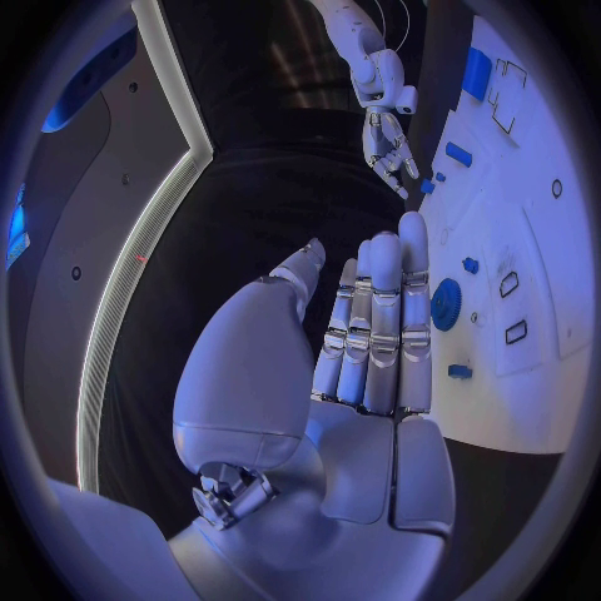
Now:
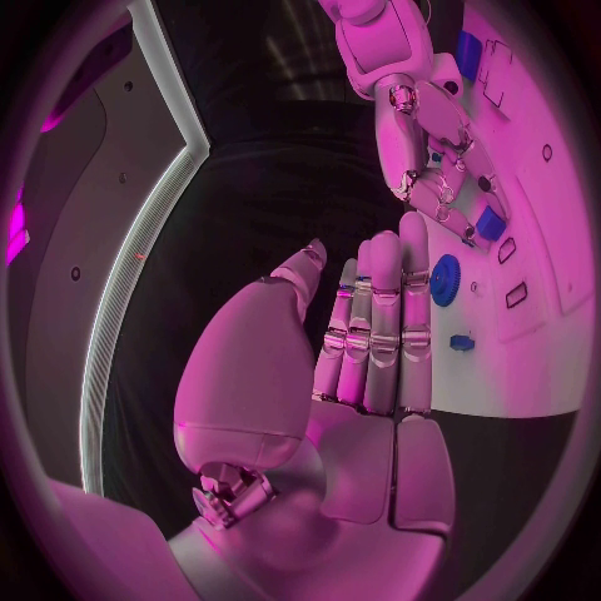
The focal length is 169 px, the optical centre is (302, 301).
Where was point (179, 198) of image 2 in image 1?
[182, 202]
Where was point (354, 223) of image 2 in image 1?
[356, 235]
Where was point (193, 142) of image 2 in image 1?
[197, 146]
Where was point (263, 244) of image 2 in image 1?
[264, 253]
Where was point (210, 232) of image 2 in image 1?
[212, 238]
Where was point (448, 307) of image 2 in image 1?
[448, 332]
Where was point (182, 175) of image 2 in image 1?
[185, 179]
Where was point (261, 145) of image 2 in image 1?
[264, 152]
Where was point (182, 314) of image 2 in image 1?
[181, 320]
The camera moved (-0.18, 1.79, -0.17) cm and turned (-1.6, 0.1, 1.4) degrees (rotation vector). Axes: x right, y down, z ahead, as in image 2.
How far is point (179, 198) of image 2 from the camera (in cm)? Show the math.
Match in image 1: (182, 202)
Lens distortion: too large to triangulate
Estimated depth ≈ 108.8 cm
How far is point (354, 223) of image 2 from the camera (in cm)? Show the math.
Match in image 1: (356, 235)
Lens distortion: too large to triangulate
Estimated depth ≈ 73.1 cm
